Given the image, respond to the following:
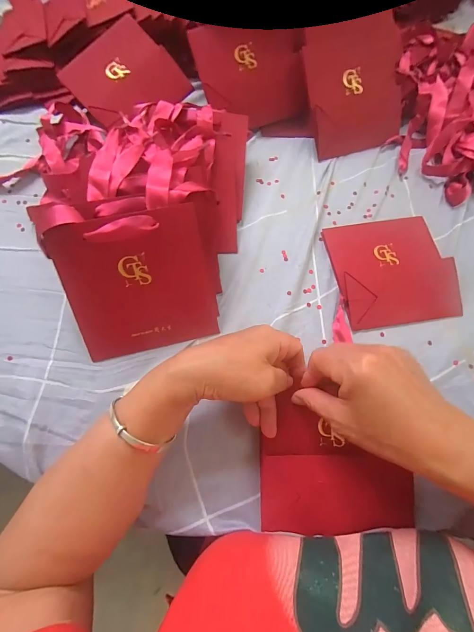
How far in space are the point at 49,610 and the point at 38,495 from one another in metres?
0.071

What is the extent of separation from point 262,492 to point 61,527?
0.158 metres

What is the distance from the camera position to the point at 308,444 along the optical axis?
0.263 metres

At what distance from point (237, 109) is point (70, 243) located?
342 millimetres

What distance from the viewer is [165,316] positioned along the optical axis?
0.294 meters

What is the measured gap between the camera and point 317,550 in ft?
0.715

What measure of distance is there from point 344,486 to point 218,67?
0.545 meters

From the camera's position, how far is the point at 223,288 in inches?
13.01

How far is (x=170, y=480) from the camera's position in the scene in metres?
0.264

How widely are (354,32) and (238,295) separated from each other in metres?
0.429

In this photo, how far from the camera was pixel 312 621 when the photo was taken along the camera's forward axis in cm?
17.4

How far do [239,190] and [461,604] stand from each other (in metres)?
0.413

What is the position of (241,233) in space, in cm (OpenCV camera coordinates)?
(0.6, -10.7, 36.6)

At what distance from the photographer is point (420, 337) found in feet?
1.063

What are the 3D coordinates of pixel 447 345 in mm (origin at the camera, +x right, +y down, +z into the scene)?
(241, 33, 321)

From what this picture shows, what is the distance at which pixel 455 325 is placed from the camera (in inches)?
13.02

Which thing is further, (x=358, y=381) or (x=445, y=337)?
(x=445, y=337)

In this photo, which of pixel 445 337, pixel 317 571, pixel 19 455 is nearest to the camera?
pixel 317 571

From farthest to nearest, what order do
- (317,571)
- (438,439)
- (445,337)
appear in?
(445,337) → (317,571) → (438,439)

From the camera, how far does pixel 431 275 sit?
1.120 feet

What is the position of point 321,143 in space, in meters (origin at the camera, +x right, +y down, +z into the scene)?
(0.124, -0.253, 0.411)

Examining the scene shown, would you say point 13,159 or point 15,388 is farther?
point 13,159

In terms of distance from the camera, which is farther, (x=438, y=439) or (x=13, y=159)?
(x=13, y=159)
